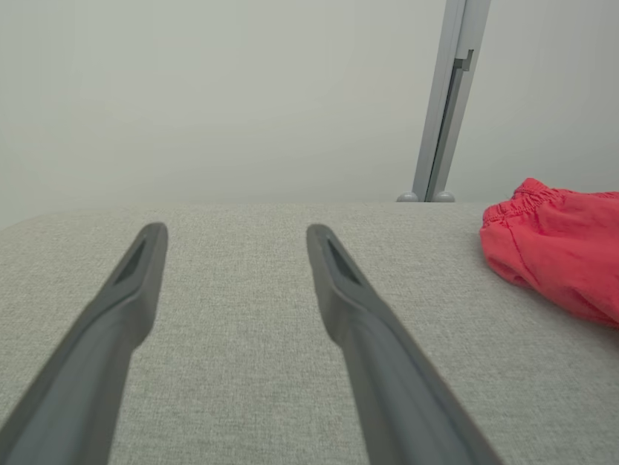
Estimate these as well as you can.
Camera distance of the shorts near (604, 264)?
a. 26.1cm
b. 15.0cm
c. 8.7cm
a.
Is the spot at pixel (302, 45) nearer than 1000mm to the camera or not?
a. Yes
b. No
a.
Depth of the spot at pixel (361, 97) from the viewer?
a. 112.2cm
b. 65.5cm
b.
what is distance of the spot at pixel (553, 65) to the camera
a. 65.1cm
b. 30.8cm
a.
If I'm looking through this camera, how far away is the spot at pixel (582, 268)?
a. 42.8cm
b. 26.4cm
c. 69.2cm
b.
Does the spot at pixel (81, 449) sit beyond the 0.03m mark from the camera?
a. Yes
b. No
a.
